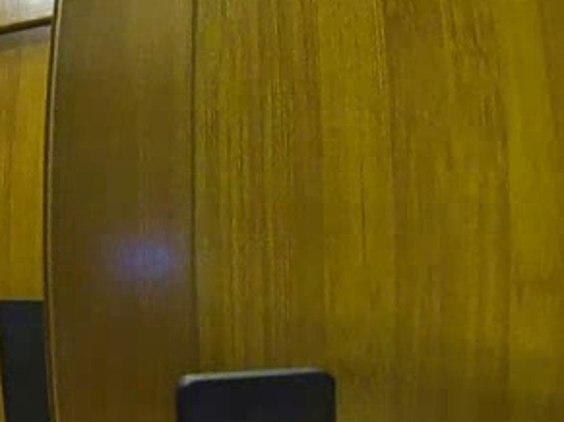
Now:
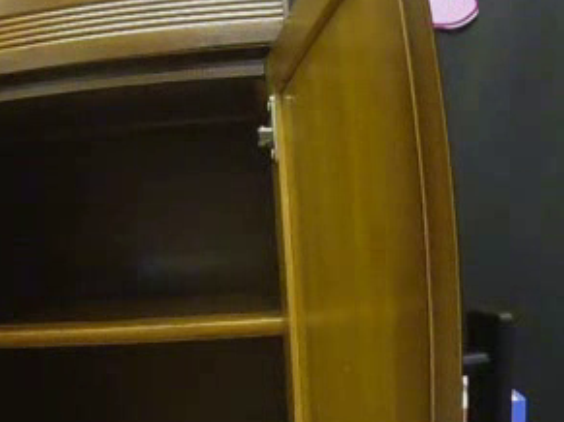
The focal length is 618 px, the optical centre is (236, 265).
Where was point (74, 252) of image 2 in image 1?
hidden
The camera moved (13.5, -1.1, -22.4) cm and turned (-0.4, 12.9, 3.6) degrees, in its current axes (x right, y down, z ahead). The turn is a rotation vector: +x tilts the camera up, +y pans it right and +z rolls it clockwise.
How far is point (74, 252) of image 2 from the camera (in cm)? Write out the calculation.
Match in image 1: hidden, so can't triangulate
Depth by eye ≈ 84.9 cm
